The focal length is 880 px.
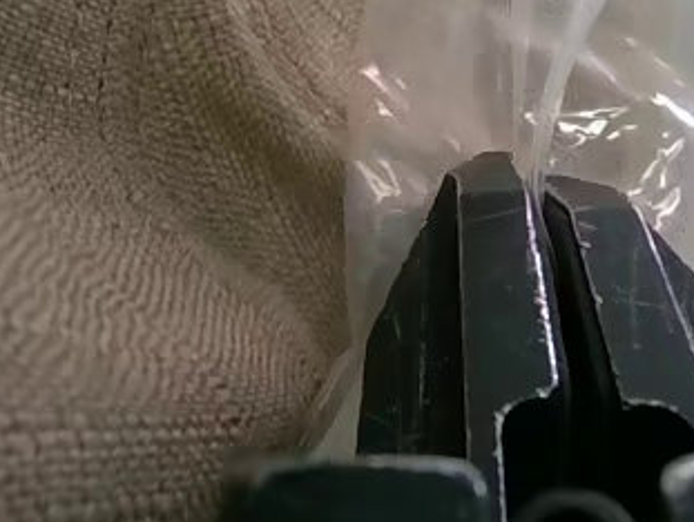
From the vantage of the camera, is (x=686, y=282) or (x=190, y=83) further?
(x=190, y=83)

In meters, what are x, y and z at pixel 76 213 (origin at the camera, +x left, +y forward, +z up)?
(0.025, 0.087, 0.005)

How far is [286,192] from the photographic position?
10.9 centimetres

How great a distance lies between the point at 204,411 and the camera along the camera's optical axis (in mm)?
84

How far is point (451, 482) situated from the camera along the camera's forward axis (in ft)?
0.195

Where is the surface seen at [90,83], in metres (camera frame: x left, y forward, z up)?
(0.026, 0.094, 0.019)

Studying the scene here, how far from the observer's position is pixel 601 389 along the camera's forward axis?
6.5cm

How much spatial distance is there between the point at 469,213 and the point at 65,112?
0.043 meters

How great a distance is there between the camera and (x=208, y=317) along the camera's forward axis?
9.2cm

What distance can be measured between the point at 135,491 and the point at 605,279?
42mm

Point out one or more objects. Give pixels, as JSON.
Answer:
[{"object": "bag", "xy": [650, 5]}]

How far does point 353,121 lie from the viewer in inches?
4.54

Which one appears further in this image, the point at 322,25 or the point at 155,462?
the point at 322,25

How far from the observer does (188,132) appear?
0.332 feet

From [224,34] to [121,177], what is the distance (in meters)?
0.021

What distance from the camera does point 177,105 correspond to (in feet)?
0.329

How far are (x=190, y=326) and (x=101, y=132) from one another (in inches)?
0.92
